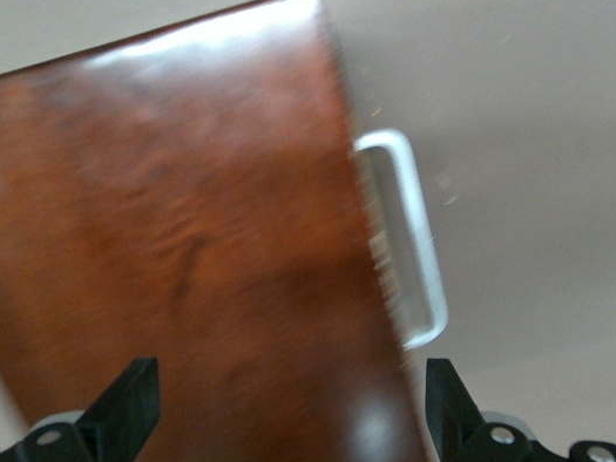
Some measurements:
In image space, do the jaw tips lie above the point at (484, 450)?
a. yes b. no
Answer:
a
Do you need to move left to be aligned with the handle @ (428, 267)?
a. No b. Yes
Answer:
a
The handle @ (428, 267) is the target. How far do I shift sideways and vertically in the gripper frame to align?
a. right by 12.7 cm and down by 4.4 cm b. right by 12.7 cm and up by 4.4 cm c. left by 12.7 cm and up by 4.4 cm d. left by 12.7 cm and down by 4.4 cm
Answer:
a
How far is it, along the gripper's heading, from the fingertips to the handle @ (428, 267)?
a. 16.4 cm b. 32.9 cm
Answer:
b
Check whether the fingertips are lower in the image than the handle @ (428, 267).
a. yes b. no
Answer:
a
